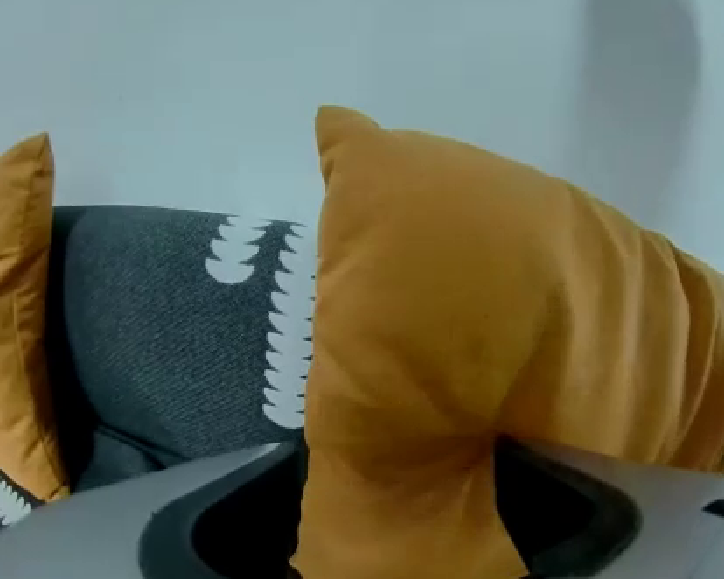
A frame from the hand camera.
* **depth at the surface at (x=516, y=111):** 7.8 in
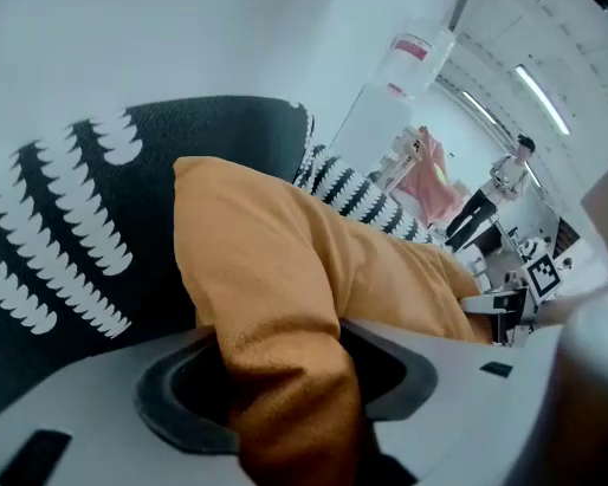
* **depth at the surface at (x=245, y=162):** 12.1 in
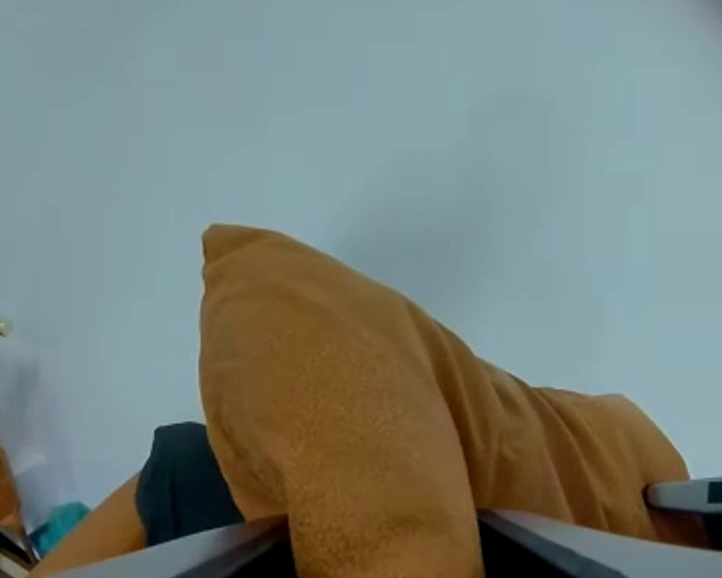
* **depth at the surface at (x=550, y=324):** 19.4 in
